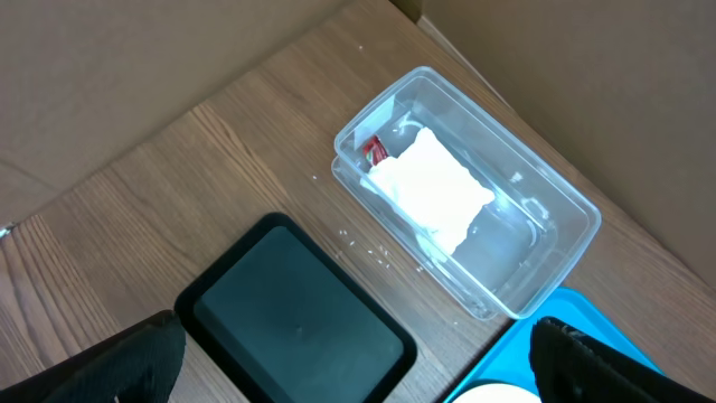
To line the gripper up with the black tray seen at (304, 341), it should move 72 mm to the left and 302 mm down.
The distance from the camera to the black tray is 478 mm.
